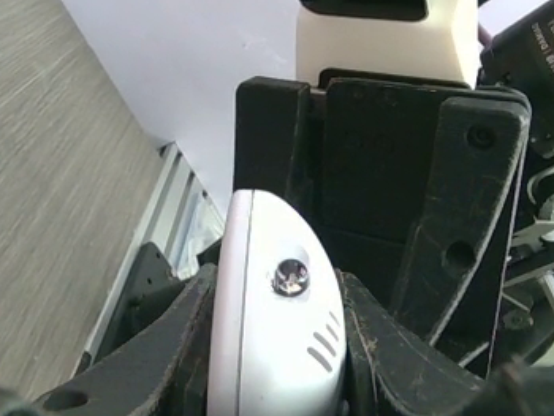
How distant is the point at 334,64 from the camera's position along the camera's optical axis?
0.197m

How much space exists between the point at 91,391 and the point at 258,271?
0.088 feet

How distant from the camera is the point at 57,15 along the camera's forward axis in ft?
1.946

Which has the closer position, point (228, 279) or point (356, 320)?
point (228, 279)

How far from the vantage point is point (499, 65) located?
239 mm

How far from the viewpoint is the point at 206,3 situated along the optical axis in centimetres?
64.7

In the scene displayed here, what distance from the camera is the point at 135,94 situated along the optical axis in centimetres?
69.1

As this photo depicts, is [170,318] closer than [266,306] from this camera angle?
No

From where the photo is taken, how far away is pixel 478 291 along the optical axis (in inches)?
7.29

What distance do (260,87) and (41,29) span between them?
431mm

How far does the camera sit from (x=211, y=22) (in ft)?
2.159

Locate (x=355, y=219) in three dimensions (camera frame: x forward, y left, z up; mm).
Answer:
(196, -25, -3)

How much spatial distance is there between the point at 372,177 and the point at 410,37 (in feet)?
0.141

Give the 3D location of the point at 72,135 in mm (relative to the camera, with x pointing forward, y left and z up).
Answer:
(524, 171, 61)

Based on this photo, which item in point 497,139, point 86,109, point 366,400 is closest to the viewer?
point 366,400

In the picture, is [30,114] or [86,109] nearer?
[30,114]

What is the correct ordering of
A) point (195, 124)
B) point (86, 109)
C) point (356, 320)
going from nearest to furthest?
point (356, 320) < point (86, 109) < point (195, 124)

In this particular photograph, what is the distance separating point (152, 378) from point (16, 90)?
442 mm

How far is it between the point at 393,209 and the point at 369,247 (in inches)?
0.59

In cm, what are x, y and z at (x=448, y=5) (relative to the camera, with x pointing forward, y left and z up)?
(17.3, -4.8, 5.7)

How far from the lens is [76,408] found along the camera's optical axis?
72mm

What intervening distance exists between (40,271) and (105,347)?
0.236 feet

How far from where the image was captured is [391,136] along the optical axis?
0.184 metres
